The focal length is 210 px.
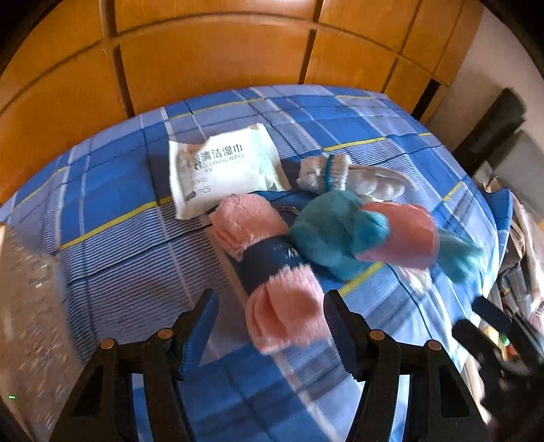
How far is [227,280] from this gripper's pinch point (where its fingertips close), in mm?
46

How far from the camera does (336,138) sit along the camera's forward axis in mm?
280

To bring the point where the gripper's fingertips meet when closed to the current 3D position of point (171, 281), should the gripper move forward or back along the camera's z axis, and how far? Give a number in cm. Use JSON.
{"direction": "forward", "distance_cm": 2.2}

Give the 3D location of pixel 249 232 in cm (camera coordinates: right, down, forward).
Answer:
(-1.4, -0.4, 14.5)

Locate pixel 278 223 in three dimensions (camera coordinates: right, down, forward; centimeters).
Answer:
(0.6, -1.1, 15.4)

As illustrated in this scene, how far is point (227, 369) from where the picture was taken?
0.413 feet

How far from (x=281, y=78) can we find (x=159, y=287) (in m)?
0.470

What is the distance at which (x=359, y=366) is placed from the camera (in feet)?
0.205

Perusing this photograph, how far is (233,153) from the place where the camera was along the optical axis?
181 millimetres

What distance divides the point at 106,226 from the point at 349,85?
2.167 feet

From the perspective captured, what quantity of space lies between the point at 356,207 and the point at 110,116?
0.411m

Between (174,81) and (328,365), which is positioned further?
(174,81)

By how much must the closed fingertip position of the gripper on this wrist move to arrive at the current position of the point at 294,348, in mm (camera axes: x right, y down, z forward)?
(19, 48, 10)

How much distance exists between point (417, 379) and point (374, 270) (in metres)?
0.139

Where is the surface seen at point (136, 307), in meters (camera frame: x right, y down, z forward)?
(-0.107, 0.056, 0.135)

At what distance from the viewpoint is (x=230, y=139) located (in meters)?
0.179

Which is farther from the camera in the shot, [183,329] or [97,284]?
[97,284]

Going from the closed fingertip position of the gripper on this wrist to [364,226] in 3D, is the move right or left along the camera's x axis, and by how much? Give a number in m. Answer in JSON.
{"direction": "right", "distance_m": 0.054}

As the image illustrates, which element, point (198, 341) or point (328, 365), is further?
point (328, 365)

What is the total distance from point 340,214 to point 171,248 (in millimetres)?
139

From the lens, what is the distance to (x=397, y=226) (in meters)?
0.106

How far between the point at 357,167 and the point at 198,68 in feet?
1.085

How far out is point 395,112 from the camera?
41.3 cm

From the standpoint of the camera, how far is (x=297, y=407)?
11.5cm

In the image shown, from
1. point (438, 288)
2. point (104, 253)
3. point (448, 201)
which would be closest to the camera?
point (104, 253)

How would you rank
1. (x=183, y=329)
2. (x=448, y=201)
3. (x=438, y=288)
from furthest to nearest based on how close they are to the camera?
(x=448, y=201) > (x=438, y=288) > (x=183, y=329)

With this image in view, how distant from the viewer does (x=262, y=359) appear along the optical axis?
0.438 feet
